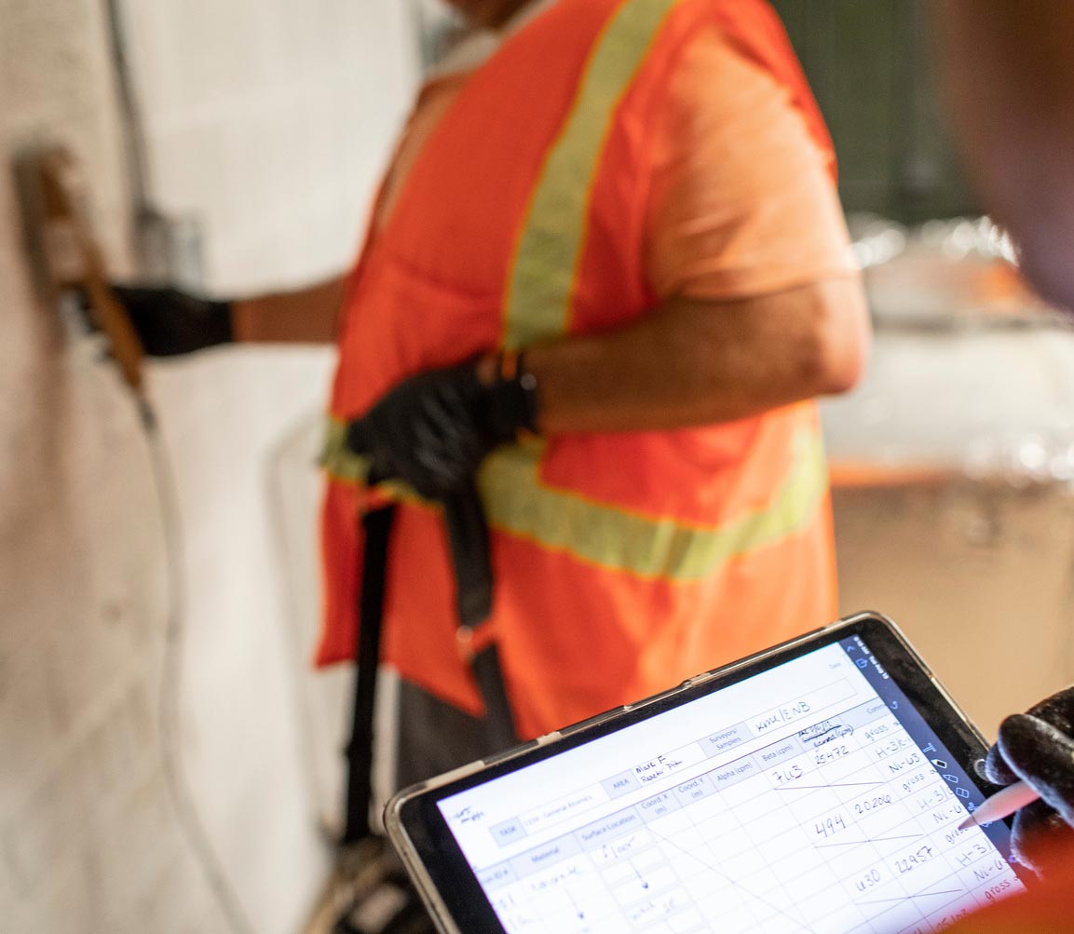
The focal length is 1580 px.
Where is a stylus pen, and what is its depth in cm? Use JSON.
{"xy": [1001, 805], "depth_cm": 95.1}
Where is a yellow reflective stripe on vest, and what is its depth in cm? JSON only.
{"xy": [624, 527], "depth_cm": 142.5}
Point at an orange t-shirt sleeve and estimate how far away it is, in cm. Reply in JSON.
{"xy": [738, 183], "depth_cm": 130.0}
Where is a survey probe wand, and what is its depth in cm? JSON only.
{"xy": [74, 251], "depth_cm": 148.8}
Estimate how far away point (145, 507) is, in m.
1.652
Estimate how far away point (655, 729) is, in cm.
97.4
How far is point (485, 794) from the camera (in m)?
0.952
